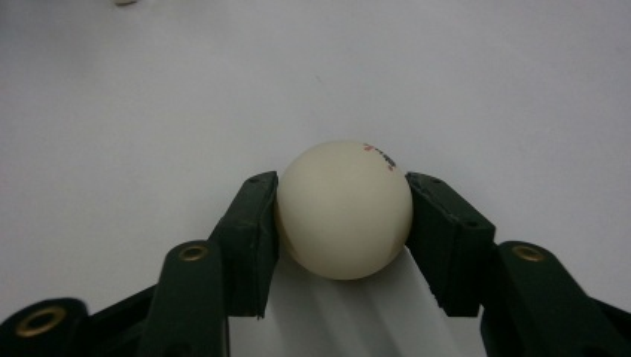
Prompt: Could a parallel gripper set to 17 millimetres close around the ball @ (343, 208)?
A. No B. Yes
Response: A. No

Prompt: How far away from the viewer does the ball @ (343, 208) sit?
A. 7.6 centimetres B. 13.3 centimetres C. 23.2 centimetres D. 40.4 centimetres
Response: A. 7.6 centimetres

